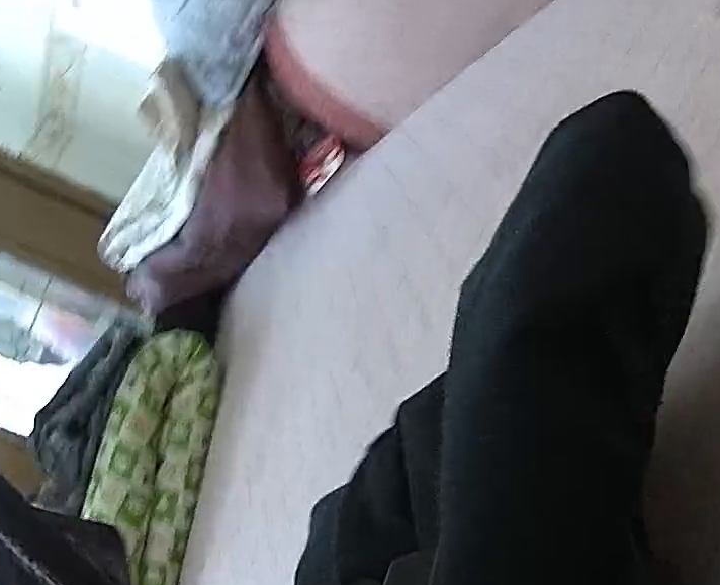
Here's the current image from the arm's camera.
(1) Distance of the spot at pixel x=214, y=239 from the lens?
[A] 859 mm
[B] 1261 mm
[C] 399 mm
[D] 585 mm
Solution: A
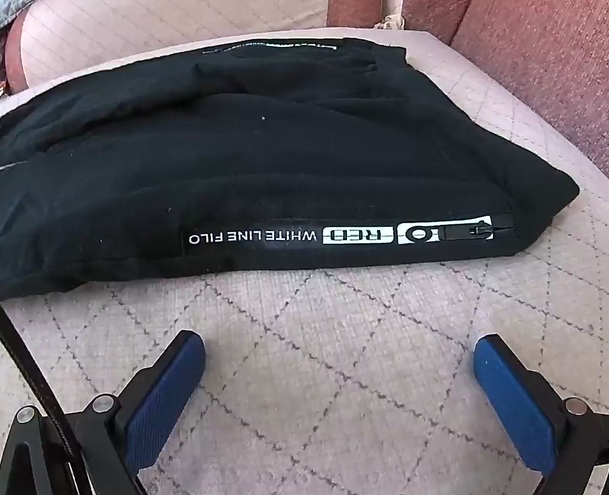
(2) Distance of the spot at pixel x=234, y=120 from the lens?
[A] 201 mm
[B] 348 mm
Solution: A
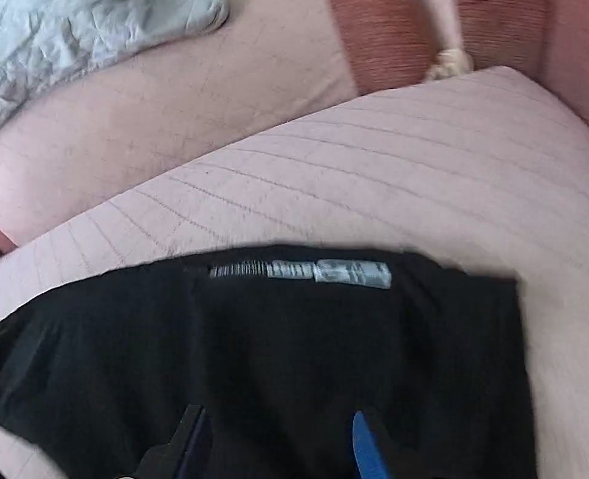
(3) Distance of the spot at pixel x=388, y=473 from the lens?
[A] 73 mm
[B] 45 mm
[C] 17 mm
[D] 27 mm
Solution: A
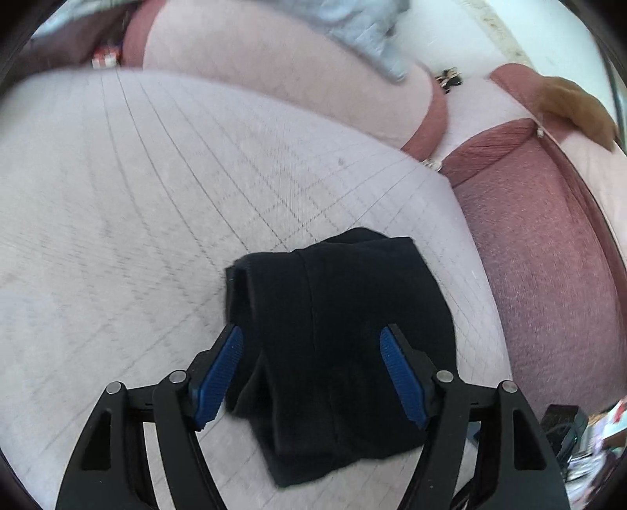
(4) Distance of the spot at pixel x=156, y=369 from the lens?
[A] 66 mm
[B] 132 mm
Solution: B
